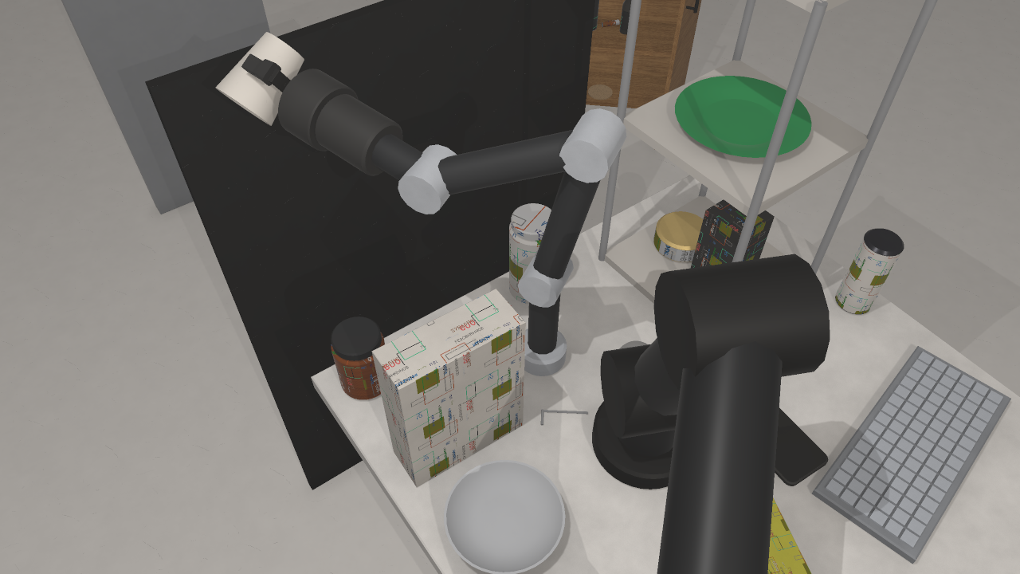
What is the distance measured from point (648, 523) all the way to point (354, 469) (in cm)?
117.2

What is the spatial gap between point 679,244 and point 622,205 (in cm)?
143.5

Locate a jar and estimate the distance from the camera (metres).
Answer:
[357, 356], 0.984 metres

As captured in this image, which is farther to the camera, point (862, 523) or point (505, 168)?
point (862, 523)

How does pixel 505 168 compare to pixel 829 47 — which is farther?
pixel 829 47

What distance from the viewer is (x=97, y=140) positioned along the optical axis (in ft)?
9.24

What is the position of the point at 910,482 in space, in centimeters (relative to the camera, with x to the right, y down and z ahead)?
(49.5, 24.2, 96.7)

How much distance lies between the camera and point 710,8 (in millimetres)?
3435

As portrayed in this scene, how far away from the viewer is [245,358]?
2187 millimetres

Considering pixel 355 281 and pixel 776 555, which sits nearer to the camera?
pixel 776 555

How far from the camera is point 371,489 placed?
6.322ft

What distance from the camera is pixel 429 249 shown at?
1.61 metres

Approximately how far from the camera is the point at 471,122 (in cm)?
145.4

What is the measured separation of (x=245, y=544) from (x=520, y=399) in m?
1.16

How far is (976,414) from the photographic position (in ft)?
3.37

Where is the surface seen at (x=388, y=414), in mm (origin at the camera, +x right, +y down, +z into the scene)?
(-143, 150, 921)

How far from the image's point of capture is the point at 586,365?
1098mm

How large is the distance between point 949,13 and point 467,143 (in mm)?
2922

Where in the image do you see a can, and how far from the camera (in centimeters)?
(677, 235), 120.0 centimeters
